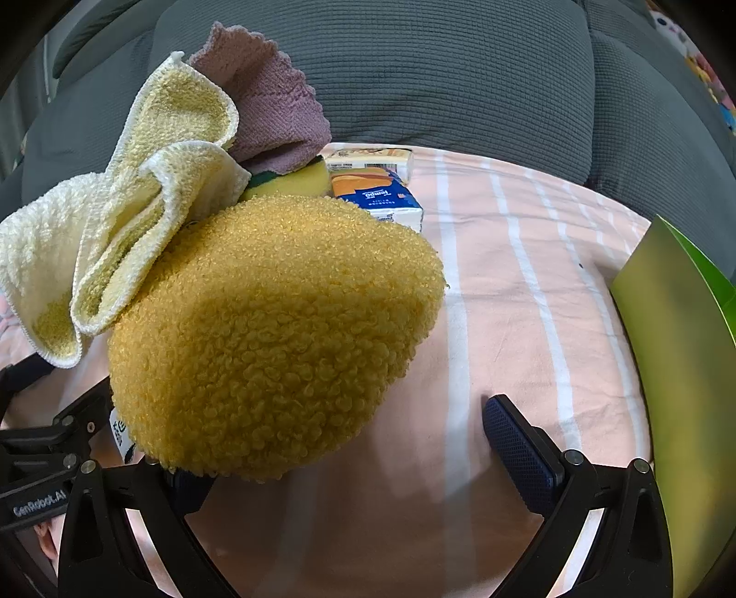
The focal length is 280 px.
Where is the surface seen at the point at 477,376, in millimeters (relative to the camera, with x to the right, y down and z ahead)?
(45, 25, 108)

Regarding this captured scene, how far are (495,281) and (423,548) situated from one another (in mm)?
126

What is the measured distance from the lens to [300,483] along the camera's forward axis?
0.086m

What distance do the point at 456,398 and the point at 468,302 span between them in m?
0.047

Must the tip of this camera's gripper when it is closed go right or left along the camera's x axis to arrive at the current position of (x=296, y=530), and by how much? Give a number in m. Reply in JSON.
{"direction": "left", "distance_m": 0.025}

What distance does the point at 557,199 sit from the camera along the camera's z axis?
211 millimetres

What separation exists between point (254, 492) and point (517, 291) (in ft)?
0.493

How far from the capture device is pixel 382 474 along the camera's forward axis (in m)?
0.088

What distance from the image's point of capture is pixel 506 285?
0.445 feet

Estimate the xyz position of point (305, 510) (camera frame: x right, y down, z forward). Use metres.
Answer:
(-0.021, 0.067, 0.080)

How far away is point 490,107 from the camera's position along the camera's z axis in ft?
0.756

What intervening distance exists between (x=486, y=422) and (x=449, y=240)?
0.105 m

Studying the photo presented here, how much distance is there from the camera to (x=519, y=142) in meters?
0.255

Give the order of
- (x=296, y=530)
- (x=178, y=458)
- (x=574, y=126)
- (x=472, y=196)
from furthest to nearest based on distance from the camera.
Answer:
1. (x=574, y=126)
2. (x=472, y=196)
3. (x=296, y=530)
4. (x=178, y=458)

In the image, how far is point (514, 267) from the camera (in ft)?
0.477

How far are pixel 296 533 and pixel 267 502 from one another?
1.5 centimetres

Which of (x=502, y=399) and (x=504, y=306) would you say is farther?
(x=504, y=306)

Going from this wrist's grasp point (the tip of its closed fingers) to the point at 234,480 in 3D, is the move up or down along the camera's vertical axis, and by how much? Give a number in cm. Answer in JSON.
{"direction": "down", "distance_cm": 2.5}

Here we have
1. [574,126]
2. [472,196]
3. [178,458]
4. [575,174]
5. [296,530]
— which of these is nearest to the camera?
[178,458]

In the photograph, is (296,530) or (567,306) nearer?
(296,530)

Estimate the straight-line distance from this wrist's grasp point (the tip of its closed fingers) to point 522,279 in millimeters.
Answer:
103

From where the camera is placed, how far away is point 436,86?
22.1 centimetres

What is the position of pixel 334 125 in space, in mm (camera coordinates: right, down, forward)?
(-35, -209, 263)

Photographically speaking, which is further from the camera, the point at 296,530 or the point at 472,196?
the point at 472,196

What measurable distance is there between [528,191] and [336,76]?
227mm

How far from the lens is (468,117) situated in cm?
24.3

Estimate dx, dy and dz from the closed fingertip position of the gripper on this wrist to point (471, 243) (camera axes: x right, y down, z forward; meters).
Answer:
(0.062, -0.079, 0.028)
